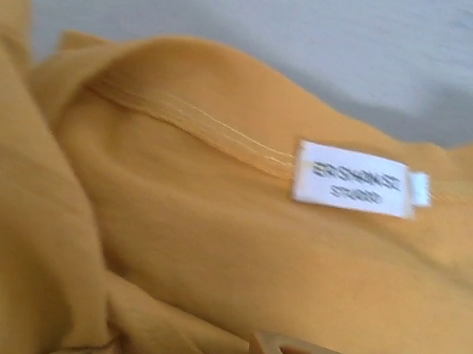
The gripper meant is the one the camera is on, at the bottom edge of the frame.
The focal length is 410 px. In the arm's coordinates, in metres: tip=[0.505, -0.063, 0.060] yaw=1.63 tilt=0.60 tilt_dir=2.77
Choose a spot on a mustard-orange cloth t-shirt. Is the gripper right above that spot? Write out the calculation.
Mustard-orange cloth t-shirt: pixel (193, 236)
Where the gripper would land: (179, 347)
Error right in the picture ~ 0.006 m
Error up in the picture ~ 0.026 m
Picture right, in the arm's axes = (cos(yaw), sin(yaw)) = (cos(1.63), sin(1.63)) = (-0.059, 0.998)
Picture up, in the arm's axes = (-sin(yaw), cos(yaw)) = (-0.998, -0.059)
Move = error right * picture right + error up * picture up = 0.006 * (-0.059, 0.998) + 0.026 * (-0.998, -0.059) = (-0.026, 0.004) m
New position = tip + move = (0.505, -0.063) + (-0.026, 0.004) = (0.479, -0.059) m
Distance to move = sqrt((-0.026)**2 + 0.004**2) = 0.026 m
Lined up (within 0.02 m)? 0.026 >= 0.02, so no
